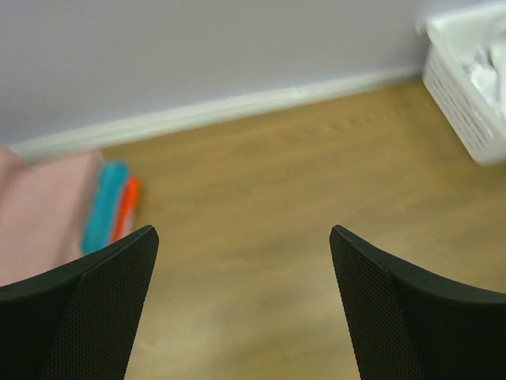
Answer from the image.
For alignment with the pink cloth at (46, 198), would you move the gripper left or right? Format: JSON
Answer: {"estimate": "left"}
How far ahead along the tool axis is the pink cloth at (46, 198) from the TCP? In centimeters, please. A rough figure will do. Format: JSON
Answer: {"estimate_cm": 15}
